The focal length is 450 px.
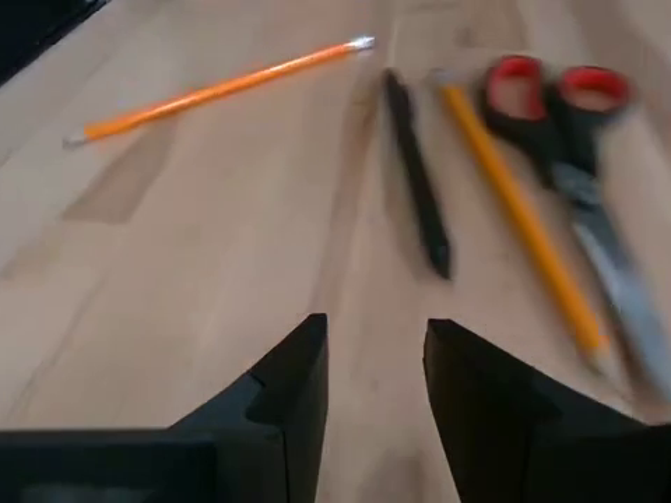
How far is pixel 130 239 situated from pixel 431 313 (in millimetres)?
122

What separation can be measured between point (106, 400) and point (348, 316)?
7.9 centimetres

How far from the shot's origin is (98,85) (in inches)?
10.77

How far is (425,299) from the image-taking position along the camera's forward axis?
0.156m

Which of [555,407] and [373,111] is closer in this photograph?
[555,407]

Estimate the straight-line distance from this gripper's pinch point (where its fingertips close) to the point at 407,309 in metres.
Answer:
0.047

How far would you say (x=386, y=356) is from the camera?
142 mm

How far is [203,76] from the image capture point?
274mm

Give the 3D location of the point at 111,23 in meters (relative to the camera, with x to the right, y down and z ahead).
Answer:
(-0.170, -0.173, 0.341)

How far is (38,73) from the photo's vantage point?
289 millimetres

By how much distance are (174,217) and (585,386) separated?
16.2 cm

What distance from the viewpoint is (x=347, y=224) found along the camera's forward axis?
0.601ft

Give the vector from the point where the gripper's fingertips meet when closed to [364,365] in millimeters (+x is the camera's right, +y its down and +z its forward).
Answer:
(-2, 17, 32)

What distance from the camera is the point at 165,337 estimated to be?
0.495 feet

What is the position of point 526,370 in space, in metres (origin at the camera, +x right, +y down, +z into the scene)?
(0.031, 0.020, 0.074)

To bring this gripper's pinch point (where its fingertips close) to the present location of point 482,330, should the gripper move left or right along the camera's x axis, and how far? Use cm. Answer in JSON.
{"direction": "right", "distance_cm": 3.7}

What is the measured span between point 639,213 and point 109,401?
20.4cm

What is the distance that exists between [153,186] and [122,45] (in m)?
0.169

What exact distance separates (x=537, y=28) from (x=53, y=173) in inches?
11.92

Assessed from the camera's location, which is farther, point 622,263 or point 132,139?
point 132,139

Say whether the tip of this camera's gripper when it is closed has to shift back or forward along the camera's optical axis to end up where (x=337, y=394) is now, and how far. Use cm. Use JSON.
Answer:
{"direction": "forward", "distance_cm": 2.6}

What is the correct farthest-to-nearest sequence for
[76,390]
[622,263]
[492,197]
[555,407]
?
[492,197]
[622,263]
[76,390]
[555,407]

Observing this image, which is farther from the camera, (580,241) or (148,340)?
(580,241)

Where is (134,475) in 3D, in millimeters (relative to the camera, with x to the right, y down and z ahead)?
(-16, 17, 35)

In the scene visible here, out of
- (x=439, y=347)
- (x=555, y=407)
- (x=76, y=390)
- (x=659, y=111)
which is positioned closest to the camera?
(x=555, y=407)

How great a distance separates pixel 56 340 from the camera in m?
0.152

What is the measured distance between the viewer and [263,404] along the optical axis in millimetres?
63
